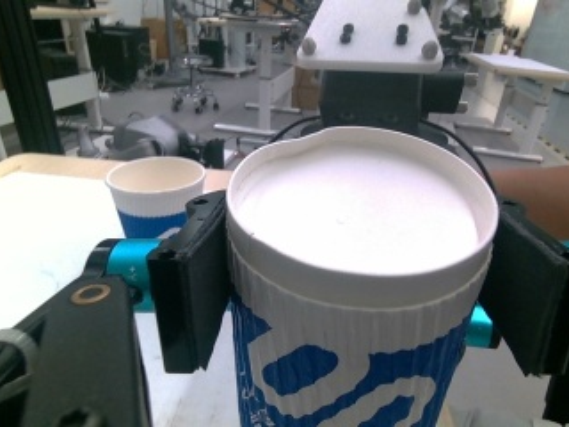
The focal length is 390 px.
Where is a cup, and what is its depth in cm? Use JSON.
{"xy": [356, 294], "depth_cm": 6.7}
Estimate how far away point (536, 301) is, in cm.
7.6
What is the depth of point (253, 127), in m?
2.930
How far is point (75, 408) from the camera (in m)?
0.046
